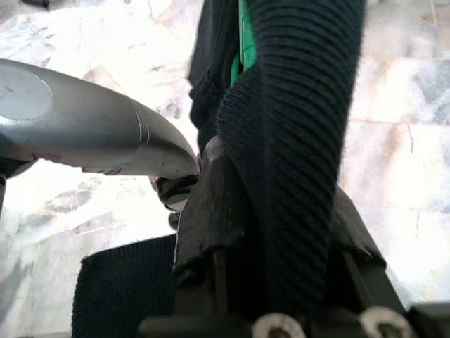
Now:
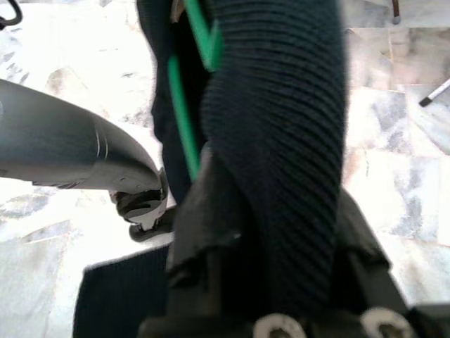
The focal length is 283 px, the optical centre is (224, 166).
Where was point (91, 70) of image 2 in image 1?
[121, 67]
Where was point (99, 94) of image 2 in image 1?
[130, 90]
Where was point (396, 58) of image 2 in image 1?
[441, 22]
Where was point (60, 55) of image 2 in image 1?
[91, 55]
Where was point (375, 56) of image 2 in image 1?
[415, 22]
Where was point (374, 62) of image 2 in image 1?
[414, 29]
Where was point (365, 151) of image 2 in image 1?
[408, 126]
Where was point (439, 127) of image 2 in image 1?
out of view
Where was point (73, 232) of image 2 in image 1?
[116, 223]
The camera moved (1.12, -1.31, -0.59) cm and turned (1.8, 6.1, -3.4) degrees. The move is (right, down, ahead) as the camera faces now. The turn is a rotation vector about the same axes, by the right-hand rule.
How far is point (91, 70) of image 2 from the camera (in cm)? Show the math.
Same point in image 1: (121, 67)
Lens distortion: small
With the camera's turn undone = (121, 67) rotated by (-1.8, -6.1, 3.4) degrees = (93, 66)
Disparity in y = 66 - 70 = -4 px, too small to triangulate
Depth ≈ 105.3 cm
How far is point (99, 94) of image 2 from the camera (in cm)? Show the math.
Same point in image 1: (130, 90)
Lens distortion: small
With the camera's turn undone = (130, 90) rotated by (-1.8, -6.1, 3.4) degrees = (101, 90)
Disparity in y = 90 - 94 = -4 px, too small to triangulate
Depth ≈ 100.1 cm
